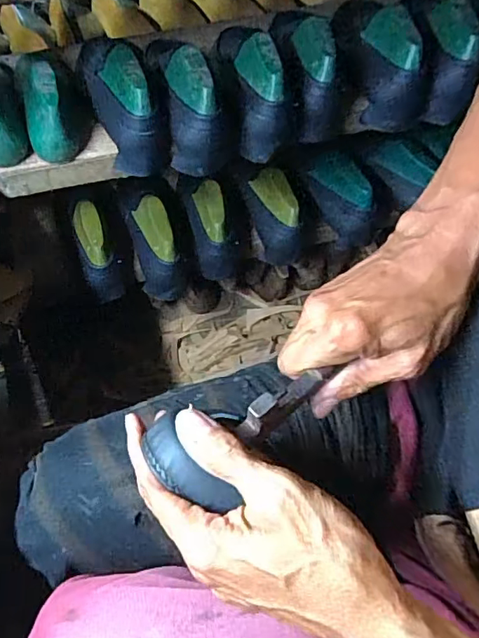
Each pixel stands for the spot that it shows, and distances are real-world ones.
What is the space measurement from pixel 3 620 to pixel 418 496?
688 mm

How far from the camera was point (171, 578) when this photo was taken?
39.6 centimetres

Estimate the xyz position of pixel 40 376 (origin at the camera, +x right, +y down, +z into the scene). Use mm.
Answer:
(-401, 112, 960)

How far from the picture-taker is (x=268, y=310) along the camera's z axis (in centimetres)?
108.4

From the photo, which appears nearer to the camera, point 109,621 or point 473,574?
point 109,621

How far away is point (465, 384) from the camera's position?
1.264 feet

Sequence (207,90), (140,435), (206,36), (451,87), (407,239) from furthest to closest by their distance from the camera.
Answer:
(206,36) → (451,87) → (207,90) → (407,239) → (140,435)

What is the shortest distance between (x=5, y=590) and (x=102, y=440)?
1.824ft

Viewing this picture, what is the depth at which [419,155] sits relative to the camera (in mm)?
932

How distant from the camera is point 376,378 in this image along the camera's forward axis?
35.8 cm

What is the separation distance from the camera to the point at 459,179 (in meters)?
0.367

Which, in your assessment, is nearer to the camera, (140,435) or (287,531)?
(287,531)

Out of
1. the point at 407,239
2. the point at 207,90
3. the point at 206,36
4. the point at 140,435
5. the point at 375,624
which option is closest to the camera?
the point at 375,624

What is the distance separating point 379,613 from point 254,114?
1.839ft

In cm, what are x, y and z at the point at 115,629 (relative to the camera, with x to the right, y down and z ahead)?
(-8.9, 21.4, 35.3)

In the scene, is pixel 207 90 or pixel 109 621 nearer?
pixel 109 621

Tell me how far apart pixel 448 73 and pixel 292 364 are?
56.6cm

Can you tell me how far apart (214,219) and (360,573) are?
0.634 metres

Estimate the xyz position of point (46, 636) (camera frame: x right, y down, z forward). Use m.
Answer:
(-0.141, 0.226, 0.355)

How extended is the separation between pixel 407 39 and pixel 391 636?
694 mm

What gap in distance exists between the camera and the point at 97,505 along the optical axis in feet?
1.323

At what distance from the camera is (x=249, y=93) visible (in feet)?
2.142

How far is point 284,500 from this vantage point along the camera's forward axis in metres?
0.272
